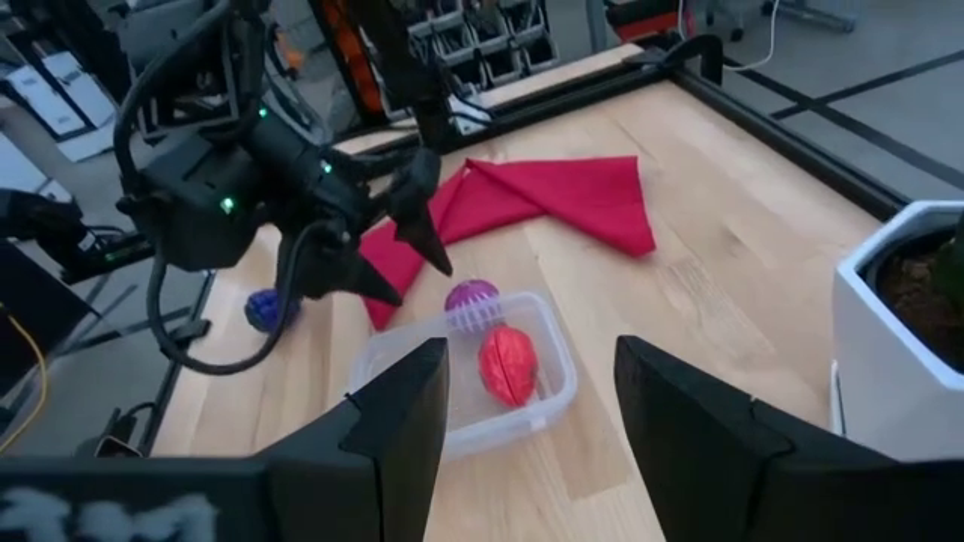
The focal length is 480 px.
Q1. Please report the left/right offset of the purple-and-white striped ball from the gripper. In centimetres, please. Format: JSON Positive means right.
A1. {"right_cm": -2.0}

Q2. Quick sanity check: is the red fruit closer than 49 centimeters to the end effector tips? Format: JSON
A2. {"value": true}

